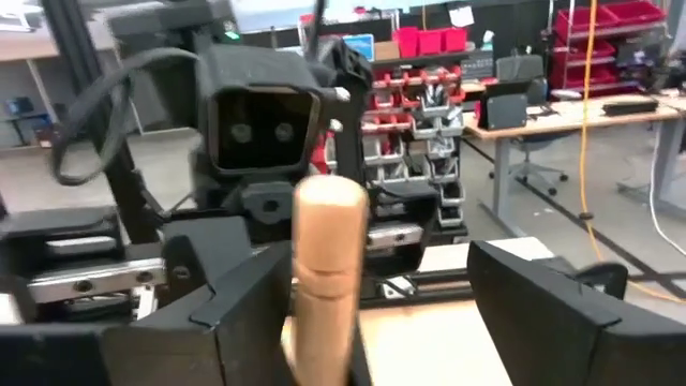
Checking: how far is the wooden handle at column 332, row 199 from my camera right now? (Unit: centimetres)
7.0 cm
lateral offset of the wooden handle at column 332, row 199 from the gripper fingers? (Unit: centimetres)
1.3 cm left
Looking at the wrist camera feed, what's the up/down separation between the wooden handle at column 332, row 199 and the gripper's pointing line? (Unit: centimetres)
3.0 cm up
